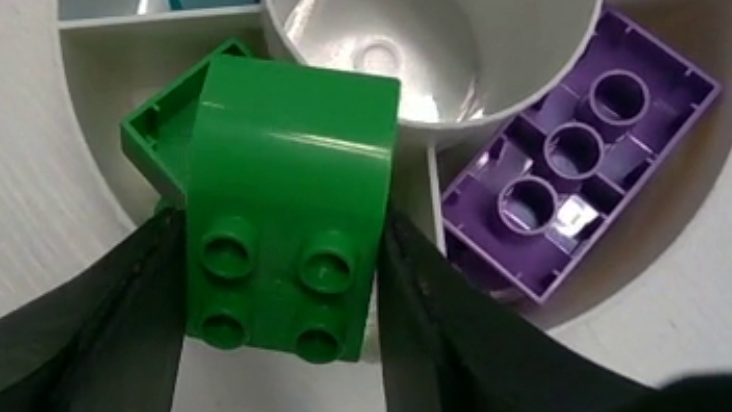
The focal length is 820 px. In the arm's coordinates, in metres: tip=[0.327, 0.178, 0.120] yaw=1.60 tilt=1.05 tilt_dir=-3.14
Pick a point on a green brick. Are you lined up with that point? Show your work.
Green brick: at (290, 138)
Spot straight below the gripper: (282, 229)
Gap right in the picture ≈ 0.000 m
Gap up in the picture ≈ 0.013 m
Picture right, in the arm's axes = (cos(yaw), sin(yaw)) = (cos(1.60), sin(1.60)) = (-0.029, 1.000)
Picture up, in the arm's axes = (-sin(yaw), cos(yaw)) = (-1.000, -0.029)
Move = gap right × picture right + gap up × picture up = 0.000 × (-0.029, 1.000) + 0.013 × (-1.000, -0.029) = (-0.013, 0.000) m
Goal = tip + move = (0.327, 0.178) + (-0.013, 0.000) = (0.314, 0.178) m
Length of the move = √((-0.013)² + 0.000²) = 0.013 m
Lined up (within 0.02 m)? 0.013 < 0.02, so yes
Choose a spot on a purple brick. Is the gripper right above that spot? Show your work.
Purple brick: at (539, 194)
Spot straight below the gripper: (282, 229)
Gap right in the picture ≈ 0.057 m
Gap up in the picture ≈ 0.009 m
Picture right, in the arm's axes = (cos(yaw), sin(yaw)) = (cos(1.60), sin(1.60)) = (-0.029, 1.000)
Picture up, in the arm's axes = (-sin(yaw), cos(yaw)) = (-1.000, -0.029)
Move = gap right × picture right + gap up × picture up = 0.057 × (-0.029, 1.000) + 0.009 × (-1.000, -0.029) = (-0.011, 0.057) m
Goal = tip + move = (0.327, 0.178) + (-0.011, 0.057) = (0.316, 0.235) m
Length of the move = √((-0.011)² + 0.057²) = 0.058 m
Lined up (within 0.02 m)? 0.058 ≥ 0.02, so no
